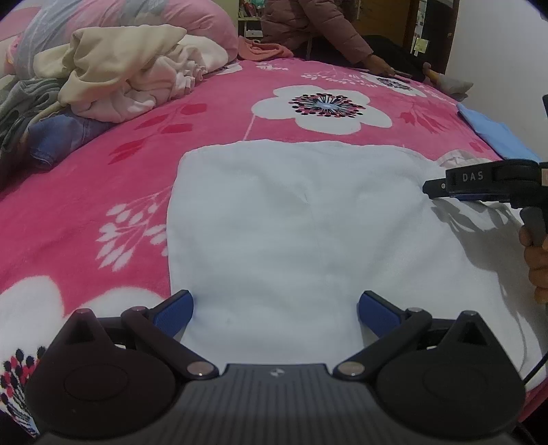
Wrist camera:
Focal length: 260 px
### Of the surface at [373, 43] and the surface at [160, 244], which is a longer way from the camera? Format: JSON
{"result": "surface at [373, 43]"}

### Compute the depth of the surface at [97, 90] in camera coordinates. I need it in inches. Format: JSON
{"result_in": 11}

### I need to know which of the surface at [161, 135] and the surface at [296, 53] is farther from the camera. Format: JSON
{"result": "surface at [296, 53]"}

### how far is the surface at [296, 53] from the surface at [97, 90] in real life
I need it in inches. Format: JSON
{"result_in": 31}

### So how far away from us is the surface at [377, 59] in this picture (inches)? Format: JSON
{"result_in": 27}

